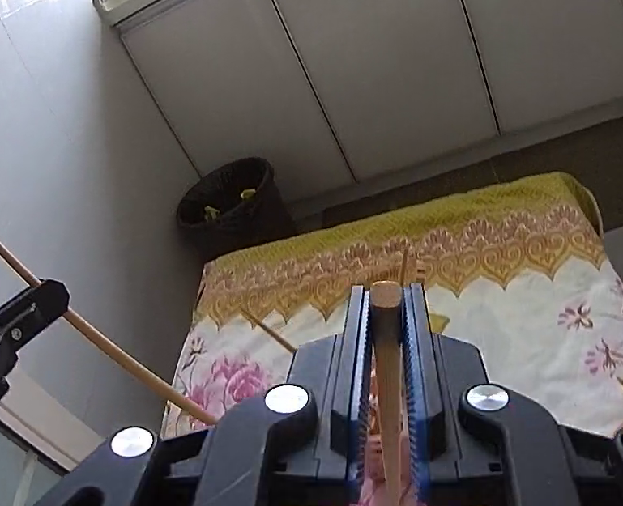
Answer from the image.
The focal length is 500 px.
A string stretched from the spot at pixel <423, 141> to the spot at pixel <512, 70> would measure 29.2 centimetres.
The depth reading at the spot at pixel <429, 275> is 65.7 centimetres.
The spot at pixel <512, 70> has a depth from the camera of 107.4 centimetres.
